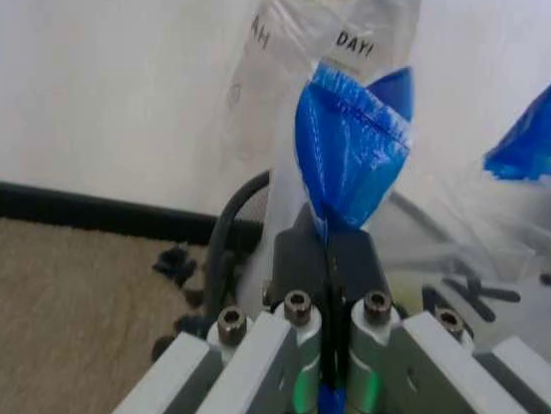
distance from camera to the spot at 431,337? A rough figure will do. 7 centimetres
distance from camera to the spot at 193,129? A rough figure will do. 47 centimetres
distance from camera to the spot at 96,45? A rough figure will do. 40 centimetres
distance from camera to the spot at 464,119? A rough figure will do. 51 centimetres
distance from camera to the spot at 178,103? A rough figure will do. 45 centimetres
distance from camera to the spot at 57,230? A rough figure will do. 51 centimetres
